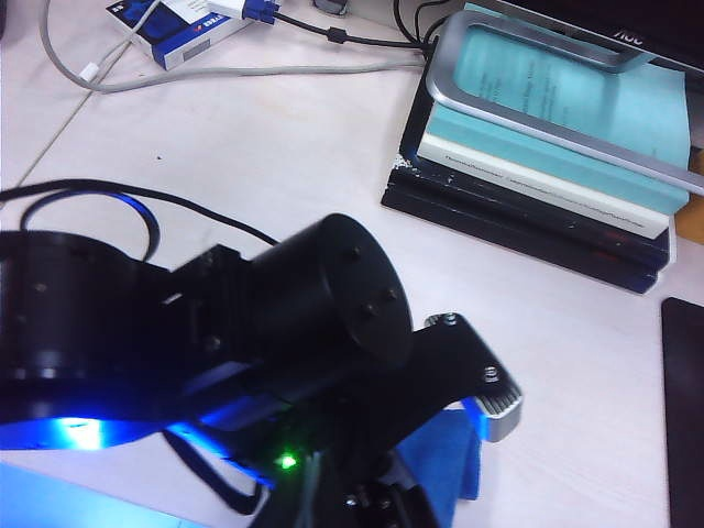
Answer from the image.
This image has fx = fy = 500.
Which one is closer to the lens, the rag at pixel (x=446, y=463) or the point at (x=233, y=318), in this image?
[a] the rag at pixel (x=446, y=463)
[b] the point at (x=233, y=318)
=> [b] the point at (x=233, y=318)
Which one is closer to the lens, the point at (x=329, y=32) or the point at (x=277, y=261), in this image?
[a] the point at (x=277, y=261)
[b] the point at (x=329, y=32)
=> [a] the point at (x=277, y=261)
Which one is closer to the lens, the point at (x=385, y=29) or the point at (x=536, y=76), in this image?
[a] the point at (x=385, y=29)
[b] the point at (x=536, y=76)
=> [b] the point at (x=536, y=76)
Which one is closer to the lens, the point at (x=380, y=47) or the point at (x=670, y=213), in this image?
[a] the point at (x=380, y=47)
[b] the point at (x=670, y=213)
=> [b] the point at (x=670, y=213)
